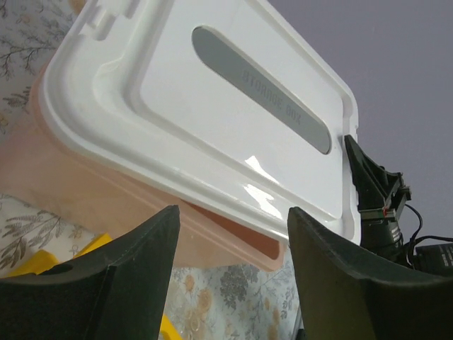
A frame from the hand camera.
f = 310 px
**Question:** would moving the gripper left put more distance between it and the lid?
1: Yes
2: No
**Answer:** 2

**Question:** Is moving the gripper left a move toward the floral-print table cover seen at 229,302?
1: Yes
2: No
**Answer:** 1

**Question:** To end up at the lid, does the floral-print table cover seen at 229,302 have to move farther from the camera or closer to it?
1: closer
2: farther
**Answer:** 1

**Question:** To get the floral-print table cover seen at 229,302 onto the lid, is the required image direction down or up?
1: up
2: down
**Answer:** 1

